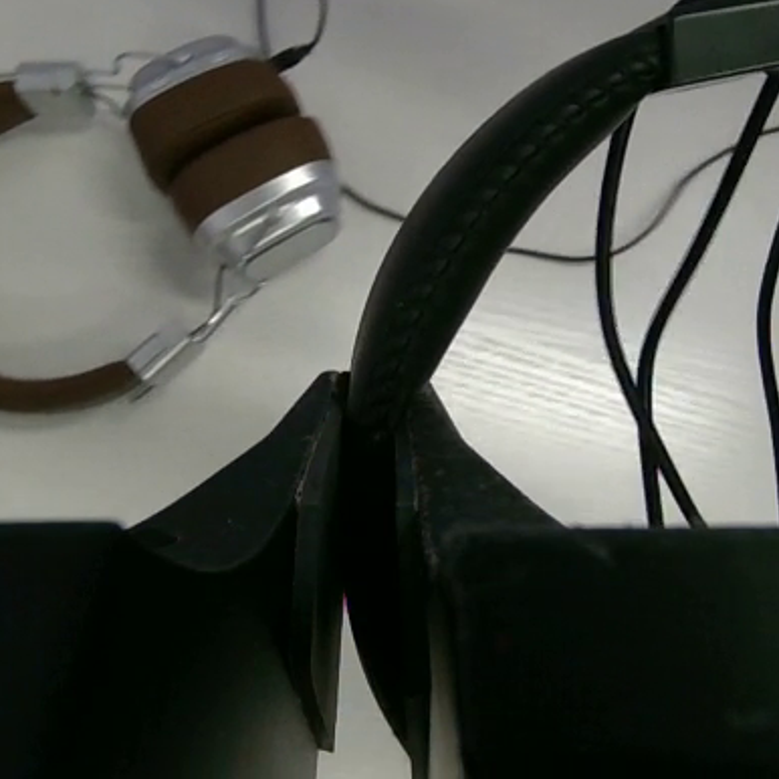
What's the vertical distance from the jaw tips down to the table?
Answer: The drop is 224 mm.
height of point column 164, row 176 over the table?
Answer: Its height is 54 mm.
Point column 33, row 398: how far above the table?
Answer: It's 32 mm up.
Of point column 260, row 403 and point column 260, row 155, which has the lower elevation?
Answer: It's point column 260, row 403.
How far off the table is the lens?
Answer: It's 372 mm up.
